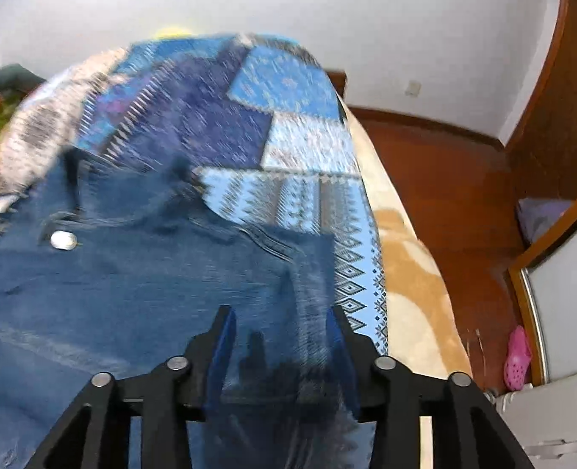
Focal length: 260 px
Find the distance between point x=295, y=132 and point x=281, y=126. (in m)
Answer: about 0.023 m
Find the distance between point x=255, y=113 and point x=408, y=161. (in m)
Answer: about 1.030 m
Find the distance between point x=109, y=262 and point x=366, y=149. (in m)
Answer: about 0.375 m
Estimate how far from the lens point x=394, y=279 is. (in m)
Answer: about 0.197 m
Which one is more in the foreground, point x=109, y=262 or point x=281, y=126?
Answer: point x=109, y=262
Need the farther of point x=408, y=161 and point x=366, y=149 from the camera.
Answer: point x=408, y=161
